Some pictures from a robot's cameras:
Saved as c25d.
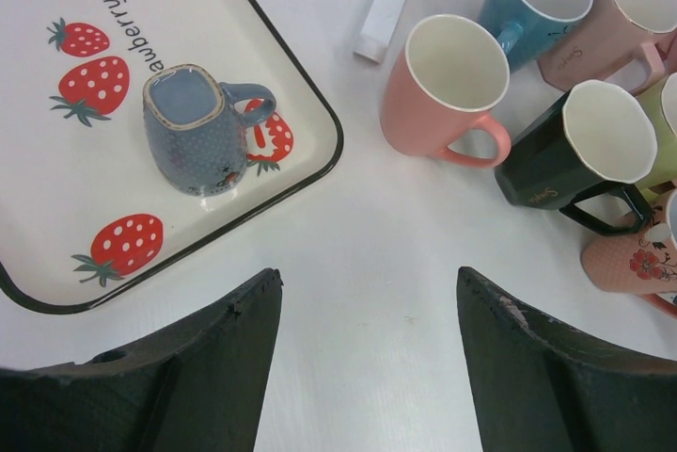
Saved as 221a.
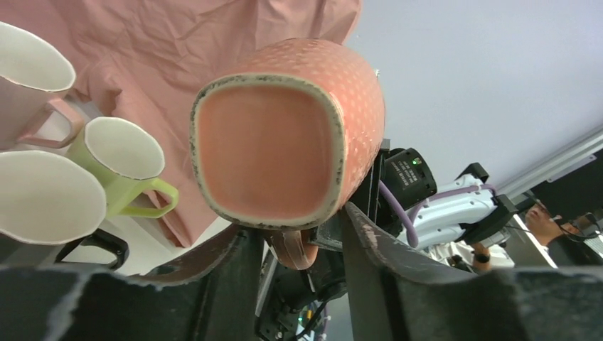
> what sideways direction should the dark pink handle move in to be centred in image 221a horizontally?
Right.
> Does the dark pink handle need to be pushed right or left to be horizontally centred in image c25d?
Left.
